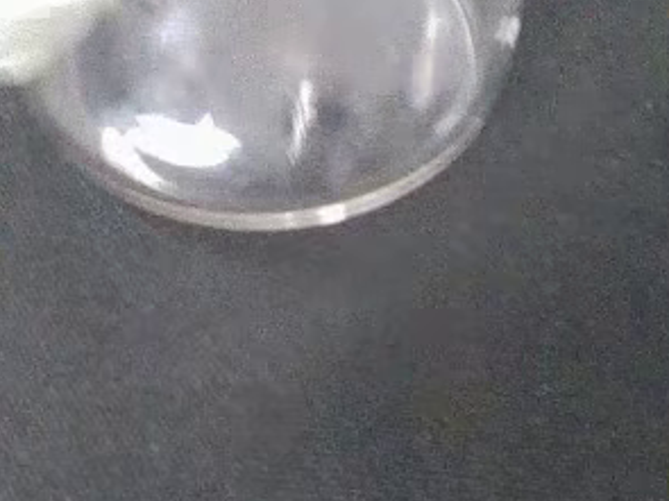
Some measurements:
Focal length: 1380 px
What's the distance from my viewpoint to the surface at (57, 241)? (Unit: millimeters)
The camera is 169mm from the surface at (57, 241).
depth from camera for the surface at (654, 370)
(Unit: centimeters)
Maybe 15.8cm.
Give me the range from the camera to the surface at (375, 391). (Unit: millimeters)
About 156mm.
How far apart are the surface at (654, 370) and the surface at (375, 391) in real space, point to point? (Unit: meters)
Straight line: 0.032m.
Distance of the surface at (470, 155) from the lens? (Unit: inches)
I'd estimate 7.0in.
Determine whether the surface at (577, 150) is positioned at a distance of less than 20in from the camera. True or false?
True
